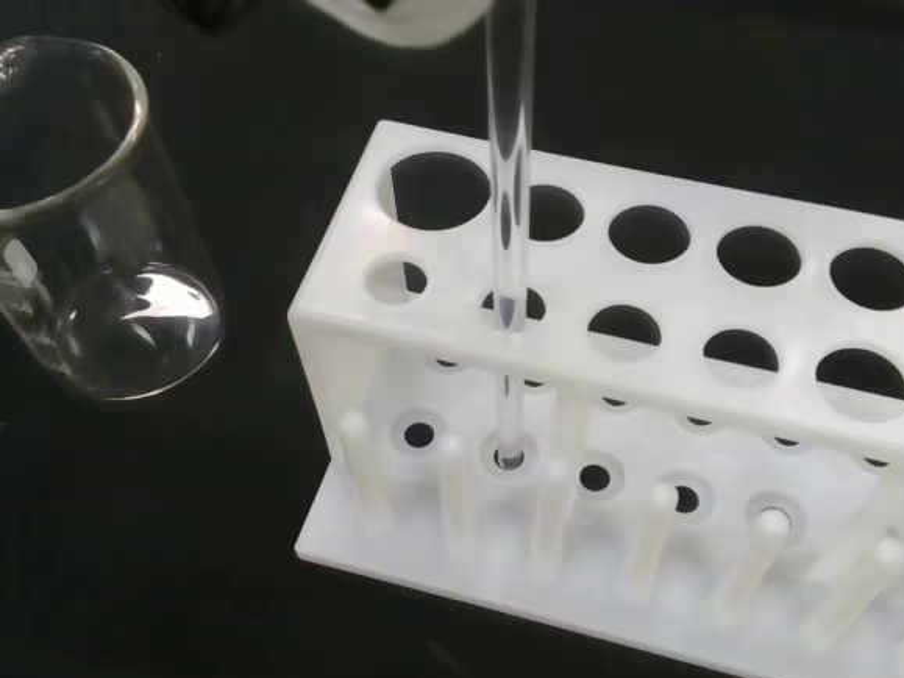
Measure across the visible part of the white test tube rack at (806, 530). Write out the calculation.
Actual size: about 13.2 cm
Edge pixels: (621, 642), (710, 186)
Size in the image = sqrt((710 - 621)^2 + (642 - 186)^2) = 465 px
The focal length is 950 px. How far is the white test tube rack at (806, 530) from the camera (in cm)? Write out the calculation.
Distance from the camera = focal length * actual size / size in the image = 950 * 13.2 / 465 = 27.0 cm
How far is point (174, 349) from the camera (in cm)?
31.7
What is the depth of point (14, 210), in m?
0.24
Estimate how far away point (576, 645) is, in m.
0.28
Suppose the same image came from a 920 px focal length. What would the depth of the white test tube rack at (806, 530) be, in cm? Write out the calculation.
Distance from the camera = focal length * actual size / size in the image = 920 * 13.2 / 465 = 26.1 cm
